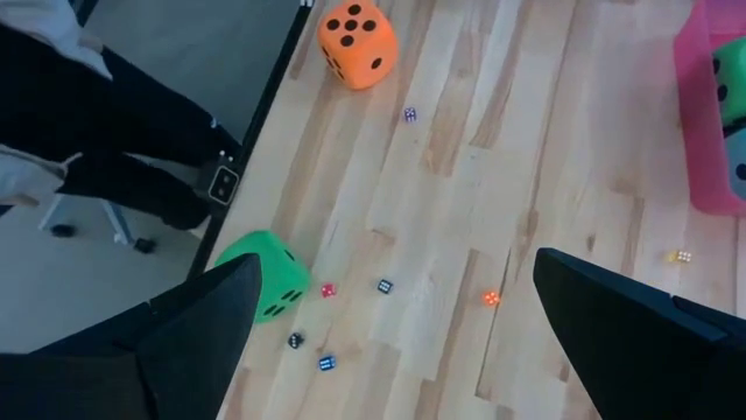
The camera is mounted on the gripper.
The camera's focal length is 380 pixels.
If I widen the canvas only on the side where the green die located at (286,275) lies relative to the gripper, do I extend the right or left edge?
Left

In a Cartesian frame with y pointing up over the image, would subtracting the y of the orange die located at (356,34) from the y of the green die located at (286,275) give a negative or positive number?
Negative

